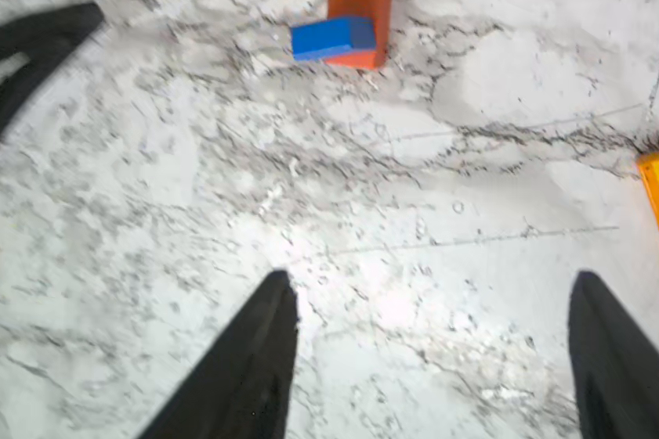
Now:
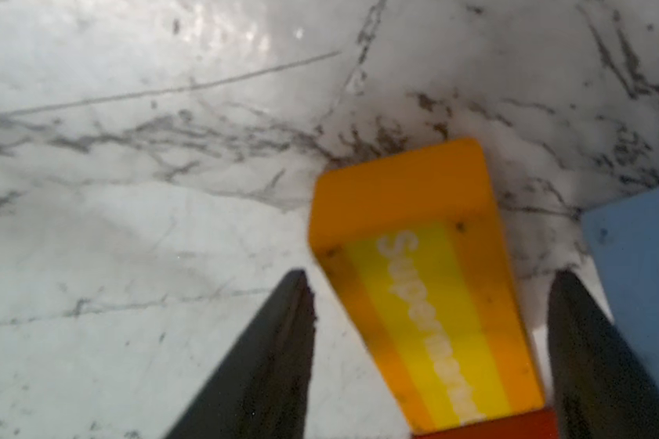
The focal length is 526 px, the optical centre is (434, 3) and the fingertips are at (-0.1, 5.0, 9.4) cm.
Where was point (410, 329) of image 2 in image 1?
out of view
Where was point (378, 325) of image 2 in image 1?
out of view
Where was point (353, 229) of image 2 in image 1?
[654, 160]
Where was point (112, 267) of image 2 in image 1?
[546, 207]
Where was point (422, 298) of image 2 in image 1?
out of view
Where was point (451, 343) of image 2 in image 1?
out of view
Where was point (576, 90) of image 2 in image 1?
out of view
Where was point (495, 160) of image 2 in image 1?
out of view
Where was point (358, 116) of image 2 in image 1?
[649, 131]
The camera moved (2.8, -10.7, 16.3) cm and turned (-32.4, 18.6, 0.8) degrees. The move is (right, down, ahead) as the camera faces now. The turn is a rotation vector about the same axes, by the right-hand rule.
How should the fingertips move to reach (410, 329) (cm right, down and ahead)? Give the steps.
Same point in image 1: out of view, so can't triangulate
Estimated depth ≈ 8.8 cm
Right of the camera ≈ -0.4 cm
Down from the camera ≈ 5.1 cm
From the fingertips = (right, down, depth) − fingertips = (-0.4, 5.1, 8.8) − (-0.1, 5.0, 9.4) = (-0.3, 0.1, -0.6) cm
Would the fingertips close on that exact spot? yes
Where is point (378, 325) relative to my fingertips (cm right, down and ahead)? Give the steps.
Same point in image 1: out of view, so can't triangulate
Estimated depth ≈ 8.7 cm
Right of the camera ≈ -0.9 cm
Down from the camera ≈ 5.0 cm
From the fingertips = (right, down, depth) − fingertips = (-0.9, 5.0, 8.7) − (-0.1, 5.0, 9.4) = (-0.8, 0.0, -0.7) cm
Would the fingertips close on that exact spot? yes
